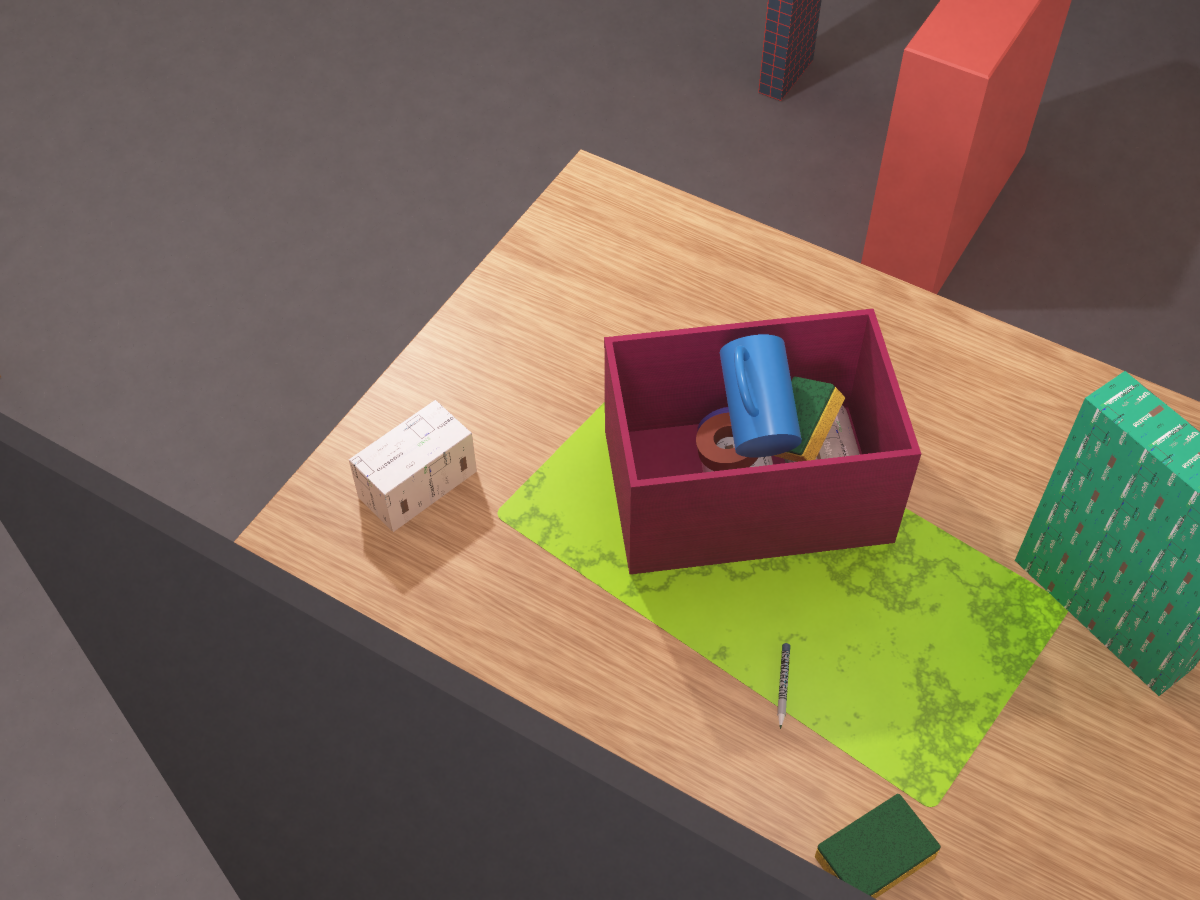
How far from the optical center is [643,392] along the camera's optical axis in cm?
163.0

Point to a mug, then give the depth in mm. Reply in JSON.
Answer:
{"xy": [760, 396], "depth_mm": 1487}

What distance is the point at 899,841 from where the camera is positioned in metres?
1.366

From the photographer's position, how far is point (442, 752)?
1.064 meters

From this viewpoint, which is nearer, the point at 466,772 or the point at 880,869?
the point at 466,772

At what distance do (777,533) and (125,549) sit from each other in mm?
707

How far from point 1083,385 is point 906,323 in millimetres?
225

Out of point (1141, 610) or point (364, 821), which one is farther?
point (1141, 610)

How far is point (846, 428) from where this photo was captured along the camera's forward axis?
1598 mm

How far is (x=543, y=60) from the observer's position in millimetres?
3487

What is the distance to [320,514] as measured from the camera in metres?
1.627

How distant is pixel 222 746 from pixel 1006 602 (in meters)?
0.839

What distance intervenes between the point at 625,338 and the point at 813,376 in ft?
0.791

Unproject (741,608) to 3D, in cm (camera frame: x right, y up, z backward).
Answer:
(15.3, -17.2, -155.0)

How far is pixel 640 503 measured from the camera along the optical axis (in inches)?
57.66

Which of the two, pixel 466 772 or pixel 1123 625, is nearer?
pixel 466 772

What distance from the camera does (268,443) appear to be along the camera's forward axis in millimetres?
2810

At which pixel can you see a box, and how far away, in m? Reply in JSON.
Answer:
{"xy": [1126, 531], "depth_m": 1.394}

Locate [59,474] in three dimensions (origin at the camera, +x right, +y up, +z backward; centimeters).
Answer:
(-40.6, -1.8, -107.4)
